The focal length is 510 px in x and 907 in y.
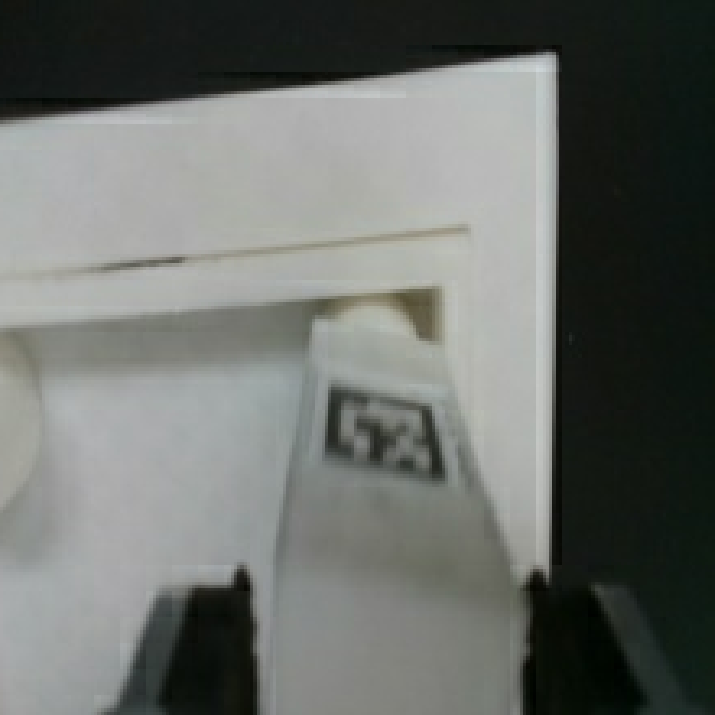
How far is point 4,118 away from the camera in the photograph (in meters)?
0.145

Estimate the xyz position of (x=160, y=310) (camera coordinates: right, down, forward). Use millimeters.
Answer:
(-48, -6, 125)

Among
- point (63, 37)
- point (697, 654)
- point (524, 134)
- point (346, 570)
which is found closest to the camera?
point (346, 570)

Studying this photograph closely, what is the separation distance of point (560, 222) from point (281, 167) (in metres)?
0.082

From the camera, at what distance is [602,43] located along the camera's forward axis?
14.1 cm

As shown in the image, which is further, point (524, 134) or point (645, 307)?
point (645, 307)

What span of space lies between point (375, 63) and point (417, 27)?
0.042 feet

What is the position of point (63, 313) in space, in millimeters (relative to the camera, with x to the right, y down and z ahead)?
(-71, -6, 125)

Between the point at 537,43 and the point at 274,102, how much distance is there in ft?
0.245

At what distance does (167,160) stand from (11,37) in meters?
0.062

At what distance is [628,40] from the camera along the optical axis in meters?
0.141

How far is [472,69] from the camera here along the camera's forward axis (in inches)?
4.52

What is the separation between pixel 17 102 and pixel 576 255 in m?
0.161

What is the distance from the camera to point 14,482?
16.2 centimetres

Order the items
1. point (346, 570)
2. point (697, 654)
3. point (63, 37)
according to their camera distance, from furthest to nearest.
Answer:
point (697, 654), point (63, 37), point (346, 570)

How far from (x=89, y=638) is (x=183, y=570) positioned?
1.40 inches

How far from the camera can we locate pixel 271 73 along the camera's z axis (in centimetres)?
14.3

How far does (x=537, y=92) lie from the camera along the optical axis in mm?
115

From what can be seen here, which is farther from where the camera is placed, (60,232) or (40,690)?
(40,690)

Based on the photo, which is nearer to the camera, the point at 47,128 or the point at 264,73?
the point at 47,128

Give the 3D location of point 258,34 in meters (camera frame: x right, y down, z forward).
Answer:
(-0.027, -0.050, 0.142)

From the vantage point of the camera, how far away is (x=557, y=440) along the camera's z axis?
15.8 centimetres

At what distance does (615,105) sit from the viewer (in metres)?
0.143
